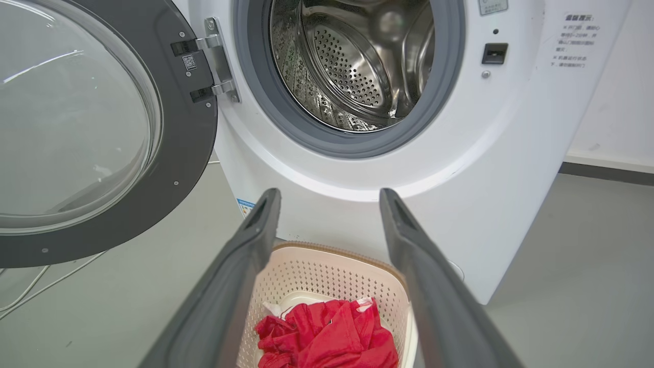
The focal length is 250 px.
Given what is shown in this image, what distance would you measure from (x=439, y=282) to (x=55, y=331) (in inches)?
36.43

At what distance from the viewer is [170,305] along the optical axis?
0.610 metres

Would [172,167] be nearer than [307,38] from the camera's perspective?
Yes

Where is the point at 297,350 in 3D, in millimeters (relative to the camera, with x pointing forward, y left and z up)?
(453, 48, -304)

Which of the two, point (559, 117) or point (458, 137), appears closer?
point (559, 117)

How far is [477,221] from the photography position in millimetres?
386

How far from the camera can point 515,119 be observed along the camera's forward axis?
28.5 cm

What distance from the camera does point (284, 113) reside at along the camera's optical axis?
47.4cm

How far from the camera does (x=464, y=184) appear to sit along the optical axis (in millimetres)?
360

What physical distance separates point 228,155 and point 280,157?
13.5 centimetres

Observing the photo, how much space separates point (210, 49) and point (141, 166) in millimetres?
223

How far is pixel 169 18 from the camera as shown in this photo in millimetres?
362

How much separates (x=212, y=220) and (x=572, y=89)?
89.6cm

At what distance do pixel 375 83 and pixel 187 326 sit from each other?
763 mm

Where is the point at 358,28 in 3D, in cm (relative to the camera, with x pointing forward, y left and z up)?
(66.9, -9.4, 40.8)

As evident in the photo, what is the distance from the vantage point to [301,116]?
0.496 m

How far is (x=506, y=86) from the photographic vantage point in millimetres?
284

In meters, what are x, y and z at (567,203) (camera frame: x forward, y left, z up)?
(0.711, -0.713, -0.062)

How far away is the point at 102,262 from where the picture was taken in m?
0.753

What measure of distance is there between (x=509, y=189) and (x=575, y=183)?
2.290 feet

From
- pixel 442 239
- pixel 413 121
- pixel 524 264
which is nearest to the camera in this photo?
pixel 413 121

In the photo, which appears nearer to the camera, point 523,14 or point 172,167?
point 523,14

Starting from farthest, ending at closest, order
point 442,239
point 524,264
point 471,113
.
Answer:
1. point 524,264
2. point 442,239
3. point 471,113
